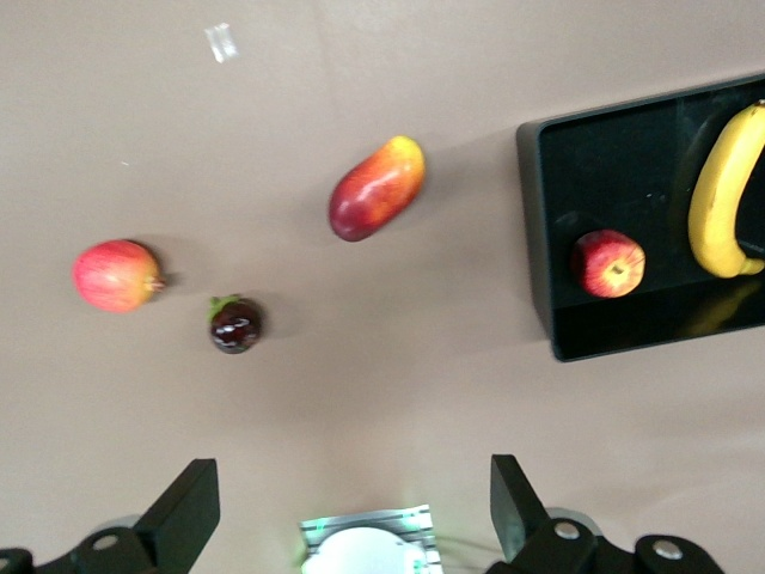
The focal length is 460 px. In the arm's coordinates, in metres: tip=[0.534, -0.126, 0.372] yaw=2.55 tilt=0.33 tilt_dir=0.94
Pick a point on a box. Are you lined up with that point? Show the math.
Box: at (539, 229)
Spot straight below the gripper: (378, 221)
Error right in the image ~ 0.156 m
Error up in the image ~ -0.005 m
Image right, in the arm's axes = (cos(yaw), sin(yaw)) = (cos(2.55), sin(2.55)) = (-0.830, 0.558)
Image up, in the arm's axes = (-sin(yaw), cos(yaw)) = (-0.558, -0.830)
Move = error right * image right + error up * image up = 0.156 * (-0.830, 0.558) + (-0.005) * (-0.558, -0.830) = (-0.127, 0.091) m
Target = tip + move = (0.534, -0.126) + (-0.127, 0.091) = (0.407, -0.035) m
Distance to move = sqrt((-0.127)**2 + 0.091**2) = 0.156 m
Lined up (within 0.02 m)? 0.156 >= 0.02, so no
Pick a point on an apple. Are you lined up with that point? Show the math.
Apple: at (606, 262)
Spot straight below the gripper: (378, 221)
Error right in the image ~ 0.233 m
Error up in the image ~ -0.044 m
Image right, in the arm's axes = (cos(yaw), sin(yaw)) = (cos(2.55), sin(2.55)) = (-0.830, 0.558)
Image up, in the arm's axes = (-sin(yaw), cos(yaw)) = (-0.558, -0.830)
Move = error right * image right + error up * image up = 0.233 * (-0.830, 0.558) + (-0.044) * (-0.558, -0.830) = (-0.169, 0.167) m
Target = tip + move = (0.534, -0.126) + (-0.169, 0.167) = (0.365, 0.041) m
Distance to move = sqrt((-0.169)**2 + 0.167**2) = 0.238 m
Lined up (within 0.02 m)? 0.238 >= 0.02, so no
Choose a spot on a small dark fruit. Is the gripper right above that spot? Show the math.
Small dark fruit: at (237, 325)
Spot straight below the gripper: (378, 221)
Error right in the image ~ -0.160 m
Error up in the image ~ -0.117 m
Image right, in the arm's axes = (cos(yaw), sin(yaw)) = (cos(2.55), sin(2.55)) = (-0.830, 0.558)
Image up, in the arm's axes = (-sin(yaw), cos(yaw)) = (-0.558, -0.830)
Move = error right * image right + error up * image up = -0.160 * (-0.830, 0.558) + (-0.117) * (-0.558, -0.830) = (0.198, 0.008) m
Target = tip + move = (0.534, -0.126) + (0.198, 0.008) = (0.732, -0.118) m
Distance to move = sqrt(0.198**2 + 0.008**2) = 0.198 m
Lined up (within 0.02 m)? 0.198 >= 0.02, so no
